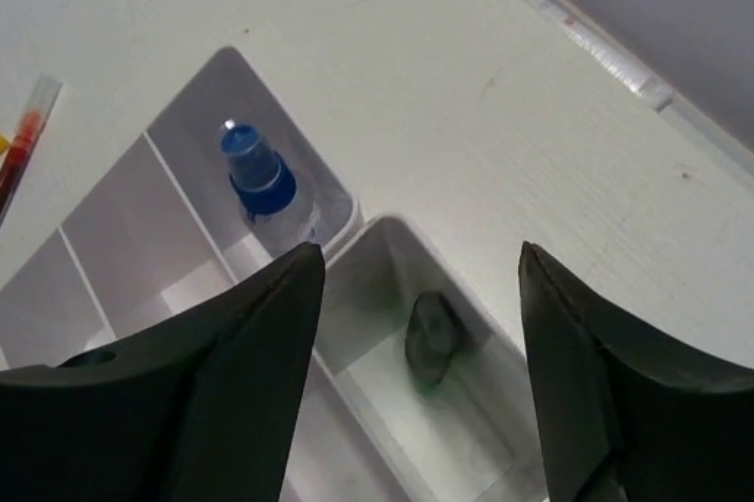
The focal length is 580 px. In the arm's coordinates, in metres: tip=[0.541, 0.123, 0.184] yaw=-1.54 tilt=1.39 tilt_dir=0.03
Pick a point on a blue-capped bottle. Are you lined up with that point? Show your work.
Blue-capped bottle: at (278, 208)
Spot straight below the gripper: (424, 335)
Gap right in the image ≈ -0.060 m
Gap up in the image ≈ 0.048 m
Image right, in the arm's axes = (cos(yaw), sin(yaw)) = (cos(-1.54), sin(-1.54)) = (0.031, -1.000)
Image up, in the arm's axes = (-sin(yaw), cos(yaw)) = (1.000, 0.031)
Move = gap right × image right + gap up × image up = -0.060 × (0.031, -1.000) + 0.048 × (1.000, 0.031) = (0.046, 0.061) m
New position = tip + move = (0.541, 0.123) + (0.046, 0.061) = (0.587, 0.184) m
Distance to move = √(0.046² + 0.061²) = 0.076 m
Lined up (within 0.02 m)? 0.076 ≥ 0.02, so no
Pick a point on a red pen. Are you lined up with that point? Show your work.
Red pen: at (41, 101)
Spot straight below the gripper: (424, 335)
Gap right in the image ≈ -0.251 m
Gap up in the image ≈ 0.169 m
Image right, in the arm's axes = (cos(yaw), sin(yaw)) = (cos(-1.54), sin(-1.54)) = (0.031, -1.000)
Image up, in the arm's axes = (-sin(yaw), cos(yaw)) = (1.000, 0.031)
Move = gap right × image right + gap up × image up = -0.251 × (0.031, -1.000) + 0.169 × (1.000, 0.031) = (0.161, 0.256) m
New position = tip + move = (0.541, 0.123) + (0.161, 0.256) = (0.702, 0.379) m
Distance to move = √(0.161² + 0.256²) = 0.302 m
Lined up (within 0.02 m)? 0.302 ≥ 0.02, so no
